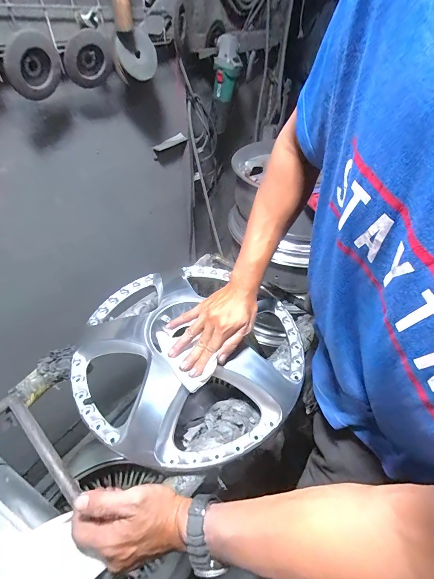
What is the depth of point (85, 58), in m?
0.542
